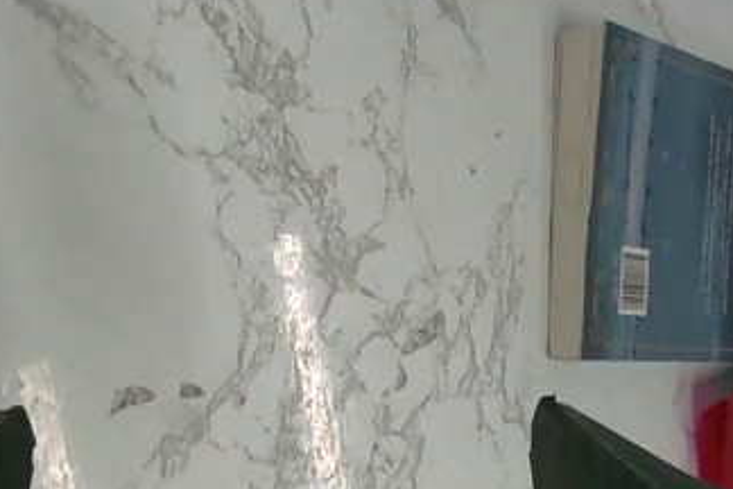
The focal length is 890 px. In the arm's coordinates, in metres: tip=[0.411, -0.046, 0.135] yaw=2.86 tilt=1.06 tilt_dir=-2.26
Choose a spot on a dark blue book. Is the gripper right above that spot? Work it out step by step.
Dark blue book: at (684, 157)
Where the gripper would land: (28, 402)
Error right in the image ≈ 0.308 m
Error up in the image ≈ 0.108 m
Image right, in the arm's axes = (cos(yaw), sin(yaw)) = (cos(2.86), sin(2.86)) = (-0.961, 0.278)
Image up, in the arm's axes = (-sin(yaw), cos(yaw)) = (-0.278, -0.961)
Move = error right × image right + error up × image up = 0.308 × (-0.961, 0.278) + 0.108 × (-0.278, -0.961) = (-0.326, -0.018) m
Target = tip + move = (0.411, -0.046) + (-0.326, -0.018) = (0.085, -0.064) m
Distance to move = √((-0.326)² + (-0.018)²) = 0.326 m
Lined up (within 0.02 m)? 0.326 ≥ 0.02, so no
